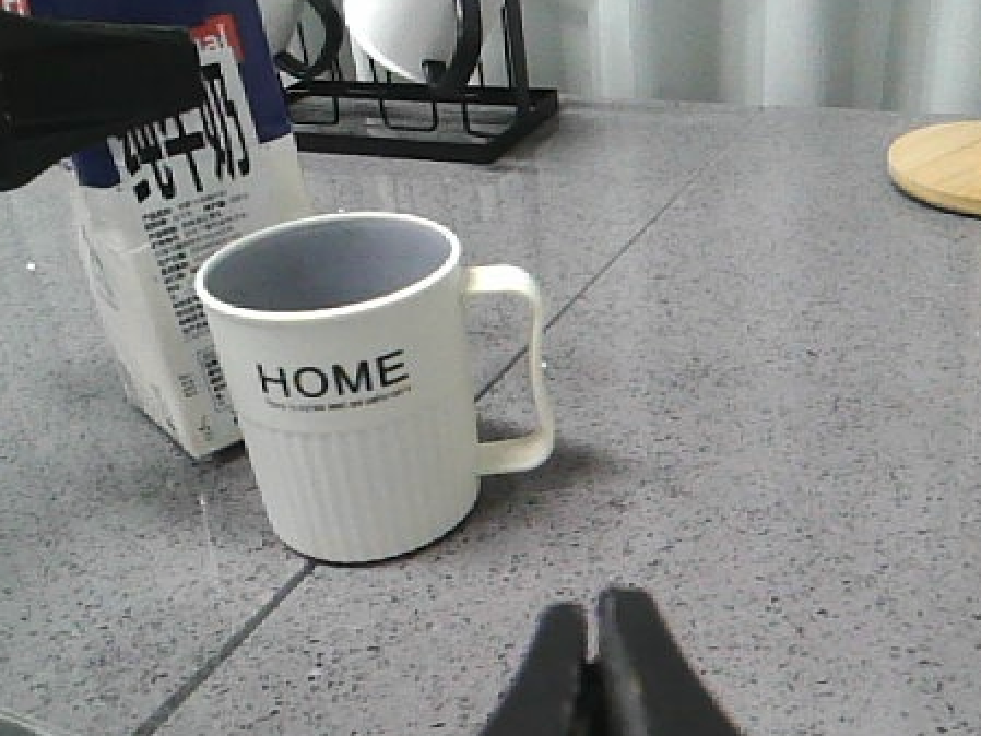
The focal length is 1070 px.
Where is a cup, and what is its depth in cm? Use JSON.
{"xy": [346, 400], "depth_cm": 32.8}
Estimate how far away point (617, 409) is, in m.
0.439
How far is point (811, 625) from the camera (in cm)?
32.5
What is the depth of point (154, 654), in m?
0.331
